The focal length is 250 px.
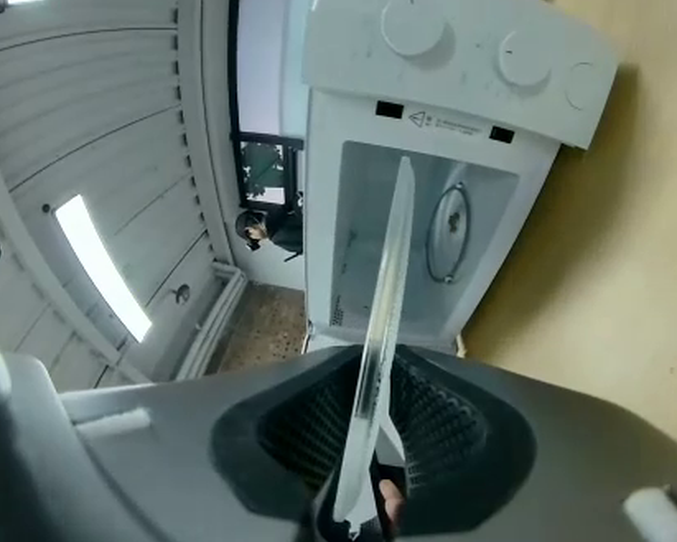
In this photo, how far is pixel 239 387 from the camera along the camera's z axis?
77 millimetres

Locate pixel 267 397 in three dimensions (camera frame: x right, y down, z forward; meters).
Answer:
(-0.021, 0.038, 0.072)

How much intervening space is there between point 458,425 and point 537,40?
20.9 cm

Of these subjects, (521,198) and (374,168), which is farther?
(374,168)

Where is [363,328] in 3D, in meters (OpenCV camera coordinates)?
(0.036, 0.089, 0.381)

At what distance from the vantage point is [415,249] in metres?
0.523

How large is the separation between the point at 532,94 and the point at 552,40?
0.132 feet

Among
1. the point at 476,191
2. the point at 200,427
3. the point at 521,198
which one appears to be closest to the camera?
the point at 200,427

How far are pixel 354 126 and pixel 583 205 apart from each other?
0.202 meters

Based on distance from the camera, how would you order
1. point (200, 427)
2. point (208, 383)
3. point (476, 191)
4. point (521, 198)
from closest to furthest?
point (200, 427) < point (208, 383) < point (521, 198) < point (476, 191)

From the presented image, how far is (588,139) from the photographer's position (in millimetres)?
113

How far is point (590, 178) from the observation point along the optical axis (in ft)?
0.419

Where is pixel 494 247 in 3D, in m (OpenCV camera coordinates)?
(0.172, -0.021, 0.241)

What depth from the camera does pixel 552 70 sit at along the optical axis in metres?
0.092

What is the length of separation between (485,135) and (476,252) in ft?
0.528

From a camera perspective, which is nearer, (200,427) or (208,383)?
(200,427)

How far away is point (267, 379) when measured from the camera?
0.269ft

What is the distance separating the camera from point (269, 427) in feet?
0.207

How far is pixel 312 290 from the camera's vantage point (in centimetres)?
31.7

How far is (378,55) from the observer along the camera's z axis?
119 millimetres

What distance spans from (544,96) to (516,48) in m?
0.039

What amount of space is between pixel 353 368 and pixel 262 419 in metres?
0.050
